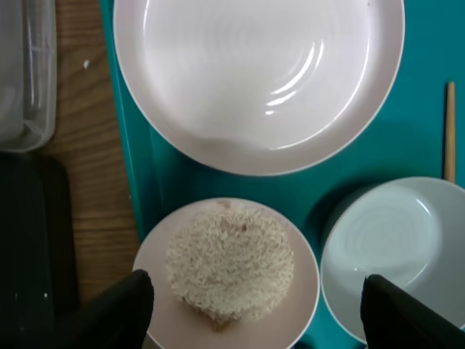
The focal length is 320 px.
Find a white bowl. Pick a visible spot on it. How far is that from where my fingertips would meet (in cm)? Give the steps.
Where the fingertips would meet: pixel (255, 287), depth ~ 9.5 cm
White bowl: pixel (261, 77), depth ~ 22.5 cm
Forward = object depth - fingertip depth = 22.5 - 9.5 = 13.0 cm
Right of the fingertips ~ 0.3 cm
Down from the fingertips ~ -10.4 cm
Distance = sqrt(forward**2 + right**2 + down**2) = sqrt(13.0**2 + 0.3**2 + (-10.4)**2) = 16.7 cm
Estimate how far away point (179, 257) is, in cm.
23.1
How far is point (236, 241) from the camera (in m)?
0.230
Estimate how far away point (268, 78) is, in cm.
22.5
